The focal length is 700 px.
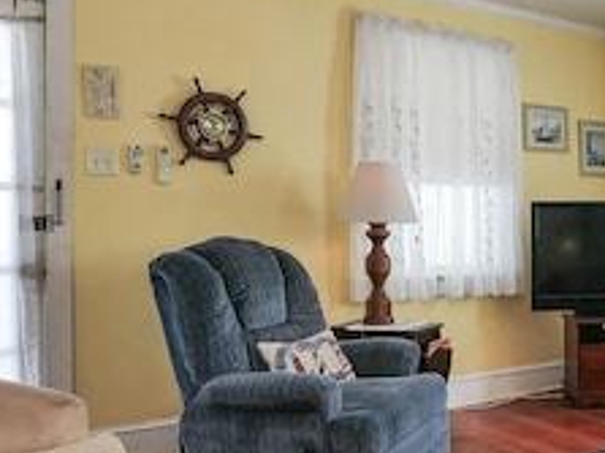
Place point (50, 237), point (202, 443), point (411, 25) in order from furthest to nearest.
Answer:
point (411, 25), point (50, 237), point (202, 443)

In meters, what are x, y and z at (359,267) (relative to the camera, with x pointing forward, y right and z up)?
(4.08, 0.35, -0.23)

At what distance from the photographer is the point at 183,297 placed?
3.03 metres

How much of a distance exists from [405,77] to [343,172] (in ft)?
2.26

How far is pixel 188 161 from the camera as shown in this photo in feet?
12.5

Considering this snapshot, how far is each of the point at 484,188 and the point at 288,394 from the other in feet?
7.42

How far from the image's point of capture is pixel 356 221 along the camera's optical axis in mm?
3722

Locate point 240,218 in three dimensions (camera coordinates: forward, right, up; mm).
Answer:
(3904, -275, 40)

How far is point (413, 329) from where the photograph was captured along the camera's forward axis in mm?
3688

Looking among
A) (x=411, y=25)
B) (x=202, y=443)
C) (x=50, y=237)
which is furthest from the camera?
(x=411, y=25)

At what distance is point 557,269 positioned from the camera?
14.0 ft

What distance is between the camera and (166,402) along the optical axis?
3.76 metres

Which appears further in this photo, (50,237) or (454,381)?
(454,381)

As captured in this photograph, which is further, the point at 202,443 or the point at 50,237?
the point at 50,237

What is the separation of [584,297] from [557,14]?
1954 millimetres

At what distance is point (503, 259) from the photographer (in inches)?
175

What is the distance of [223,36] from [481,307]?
220cm

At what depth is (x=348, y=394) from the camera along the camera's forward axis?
2.99m

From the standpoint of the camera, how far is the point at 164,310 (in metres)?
3.07

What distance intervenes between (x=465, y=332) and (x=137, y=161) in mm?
2123

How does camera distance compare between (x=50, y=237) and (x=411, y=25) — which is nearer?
(x=50, y=237)

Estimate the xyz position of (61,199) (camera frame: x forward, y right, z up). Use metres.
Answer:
(3.59, -1.00, 0.12)

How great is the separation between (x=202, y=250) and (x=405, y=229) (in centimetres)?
132
